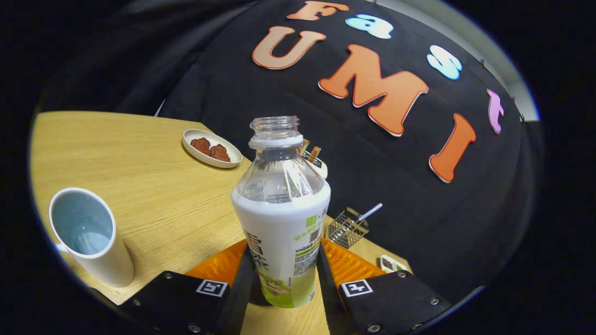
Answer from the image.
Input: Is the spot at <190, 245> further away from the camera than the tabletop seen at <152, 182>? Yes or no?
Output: No.
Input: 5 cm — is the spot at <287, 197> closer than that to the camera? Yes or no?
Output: No.
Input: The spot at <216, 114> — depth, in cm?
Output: 69.8 cm.
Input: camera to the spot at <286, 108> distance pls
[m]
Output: 0.604 m.
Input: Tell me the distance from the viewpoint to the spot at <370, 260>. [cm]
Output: 41.4 cm.
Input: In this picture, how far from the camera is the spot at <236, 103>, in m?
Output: 0.665 m.
